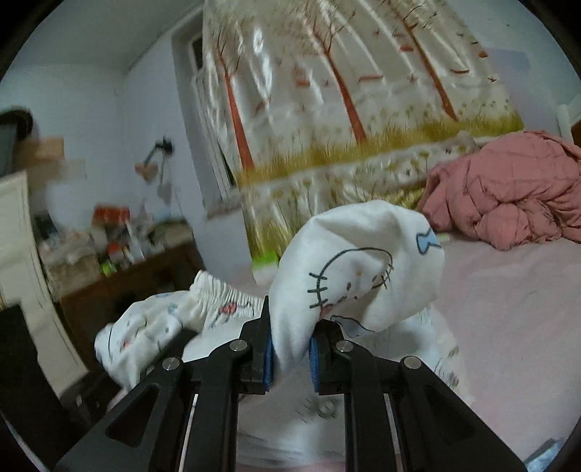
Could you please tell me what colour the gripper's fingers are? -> Black.
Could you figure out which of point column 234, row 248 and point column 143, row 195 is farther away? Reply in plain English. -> Comparing how far point column 234, row 248 and point column 143, row 195 are from the camera, the farther is point column 143, row 195.
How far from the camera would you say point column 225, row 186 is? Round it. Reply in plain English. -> From where the picture was taken, point column 225, row 186 is about 134 cm away.
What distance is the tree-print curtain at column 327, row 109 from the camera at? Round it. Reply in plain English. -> The tree-print curtain at column 327, row 109 appears at a camera distance of 82 cm.
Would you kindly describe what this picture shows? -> A gripper is holding up a white cloth with dark and blue markings over a bed in a bedroom, with a patterned curtain over the window and a cluttered piece of furniture in the background.
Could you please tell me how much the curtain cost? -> I'm sorry, but I can't tell the curtain's price from a photo.
